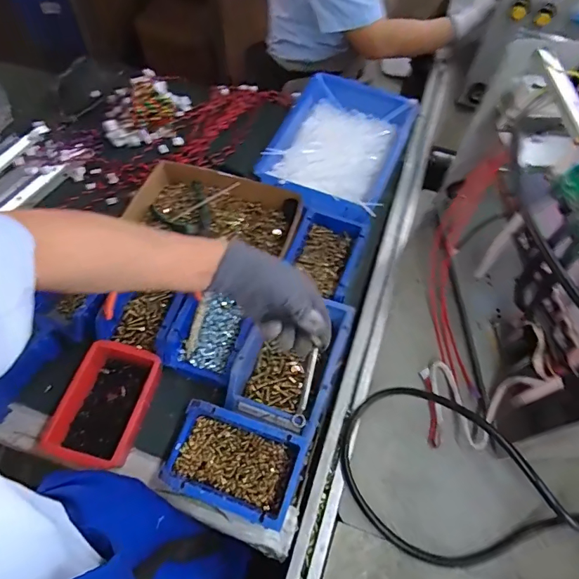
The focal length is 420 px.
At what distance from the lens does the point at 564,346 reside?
0.494m

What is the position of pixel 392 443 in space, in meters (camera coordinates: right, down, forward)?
(0.146, 0.219, 0.599)

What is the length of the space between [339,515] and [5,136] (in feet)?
2.882

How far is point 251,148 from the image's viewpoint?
82.7cm

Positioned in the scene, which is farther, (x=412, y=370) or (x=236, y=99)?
(x=236, y=99)

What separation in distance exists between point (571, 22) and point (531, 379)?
643 millimetres

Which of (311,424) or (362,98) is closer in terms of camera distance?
(311,424)

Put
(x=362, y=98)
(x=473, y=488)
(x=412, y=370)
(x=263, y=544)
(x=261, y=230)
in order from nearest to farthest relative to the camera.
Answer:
(x=263, y=544), (x=473, y=488), (x=412, y=370), (x=261, y=230), (x=362, y=98)

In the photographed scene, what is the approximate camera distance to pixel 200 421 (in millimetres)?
546

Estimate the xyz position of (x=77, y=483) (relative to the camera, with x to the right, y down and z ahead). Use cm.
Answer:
(-21.7, 19.9, 43.2)

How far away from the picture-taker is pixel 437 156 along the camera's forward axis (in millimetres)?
903

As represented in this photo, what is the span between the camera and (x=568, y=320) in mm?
494

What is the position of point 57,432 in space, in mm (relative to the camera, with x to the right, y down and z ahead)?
(-287, 177, 522)

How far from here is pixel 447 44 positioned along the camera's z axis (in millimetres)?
987

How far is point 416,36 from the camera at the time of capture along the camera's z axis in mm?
962

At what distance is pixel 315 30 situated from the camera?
3.290ft

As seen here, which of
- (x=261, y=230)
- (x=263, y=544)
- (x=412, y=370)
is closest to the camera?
(x=263, y=544)

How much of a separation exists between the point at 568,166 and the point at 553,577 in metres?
0.500

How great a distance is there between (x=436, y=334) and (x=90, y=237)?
524mm

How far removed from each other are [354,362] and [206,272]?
0.313 metres

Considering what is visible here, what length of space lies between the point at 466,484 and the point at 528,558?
108 mm

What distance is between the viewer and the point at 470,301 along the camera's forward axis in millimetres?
710

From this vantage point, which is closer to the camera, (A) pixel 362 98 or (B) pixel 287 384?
(B) pixel 287 384
